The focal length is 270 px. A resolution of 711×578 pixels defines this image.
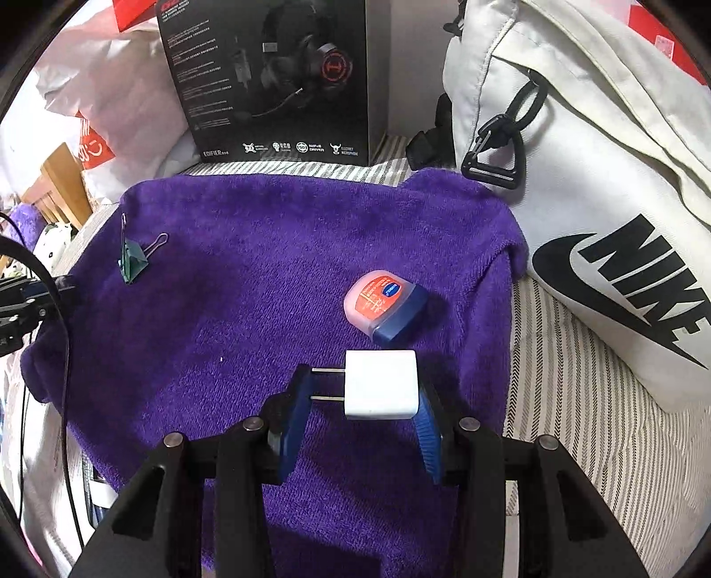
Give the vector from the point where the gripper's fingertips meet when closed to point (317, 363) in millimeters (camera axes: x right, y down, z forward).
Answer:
(-23, -6, 2)

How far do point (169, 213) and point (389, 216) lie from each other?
196mm

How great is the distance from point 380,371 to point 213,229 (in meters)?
0.17

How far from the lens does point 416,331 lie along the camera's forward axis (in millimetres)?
136

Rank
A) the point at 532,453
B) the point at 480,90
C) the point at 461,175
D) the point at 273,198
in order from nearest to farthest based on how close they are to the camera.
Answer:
the point at 532,453
the point at 480,90
the point at 461,175
the point at 273,198

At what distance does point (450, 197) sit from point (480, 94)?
0.07 metres

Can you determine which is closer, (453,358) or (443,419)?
(443,419)

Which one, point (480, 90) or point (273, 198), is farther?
point (273, 198)

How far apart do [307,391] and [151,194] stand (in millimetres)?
244

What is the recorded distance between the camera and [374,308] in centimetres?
12.5

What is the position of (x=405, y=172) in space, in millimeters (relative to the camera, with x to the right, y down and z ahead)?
(40, -119, 229)

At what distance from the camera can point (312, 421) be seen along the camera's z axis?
11.6 centimetres

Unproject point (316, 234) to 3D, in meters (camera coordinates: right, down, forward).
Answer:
(-0.030, -0.044, 0.172)

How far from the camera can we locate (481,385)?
0.321 ft

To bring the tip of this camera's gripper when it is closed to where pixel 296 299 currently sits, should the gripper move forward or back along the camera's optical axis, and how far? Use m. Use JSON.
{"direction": "forward", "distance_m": 0.022}

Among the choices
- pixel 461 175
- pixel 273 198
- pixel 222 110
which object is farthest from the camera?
pixel 222 110

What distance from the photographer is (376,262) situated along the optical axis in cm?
16.1

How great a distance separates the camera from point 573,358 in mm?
129

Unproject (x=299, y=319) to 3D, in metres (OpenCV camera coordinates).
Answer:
(-0.034, 0.009, 0.144)

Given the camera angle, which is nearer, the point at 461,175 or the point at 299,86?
the point at 461,175

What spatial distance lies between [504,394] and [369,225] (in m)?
0.12

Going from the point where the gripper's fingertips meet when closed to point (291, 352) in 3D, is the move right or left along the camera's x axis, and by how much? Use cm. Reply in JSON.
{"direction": "left", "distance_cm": 3.7}

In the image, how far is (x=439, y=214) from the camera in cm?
14.5

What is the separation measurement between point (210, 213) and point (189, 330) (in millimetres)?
100

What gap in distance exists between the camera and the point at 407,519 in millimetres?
90

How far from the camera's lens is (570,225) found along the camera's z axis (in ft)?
0.33

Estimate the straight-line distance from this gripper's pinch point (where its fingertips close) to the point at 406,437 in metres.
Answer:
0.04
